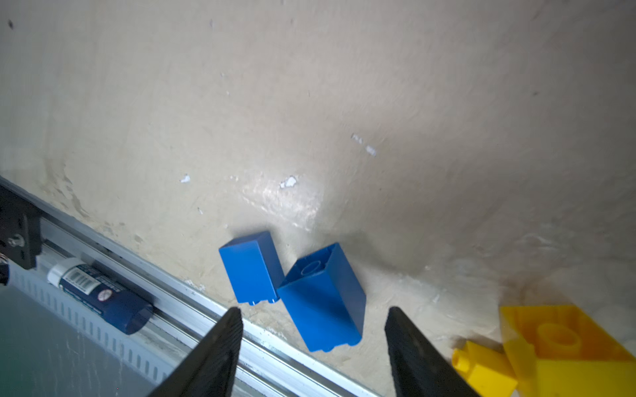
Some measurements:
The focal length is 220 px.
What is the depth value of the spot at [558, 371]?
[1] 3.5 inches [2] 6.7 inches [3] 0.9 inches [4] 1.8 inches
1
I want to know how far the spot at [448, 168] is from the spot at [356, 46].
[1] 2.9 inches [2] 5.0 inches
1
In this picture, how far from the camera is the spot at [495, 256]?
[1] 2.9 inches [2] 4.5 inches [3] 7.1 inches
2
